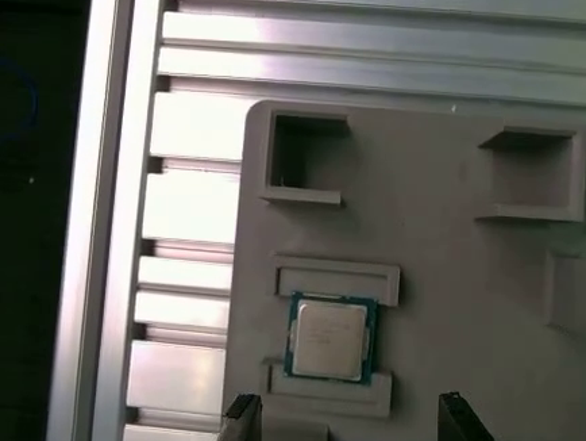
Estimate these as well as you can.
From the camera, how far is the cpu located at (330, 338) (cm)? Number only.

23.2

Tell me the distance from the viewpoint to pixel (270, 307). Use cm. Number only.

24.7

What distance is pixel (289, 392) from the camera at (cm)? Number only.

23.7

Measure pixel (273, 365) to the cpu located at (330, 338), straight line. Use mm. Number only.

29

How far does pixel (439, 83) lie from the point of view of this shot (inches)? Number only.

9.8

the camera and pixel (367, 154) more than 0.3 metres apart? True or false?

false

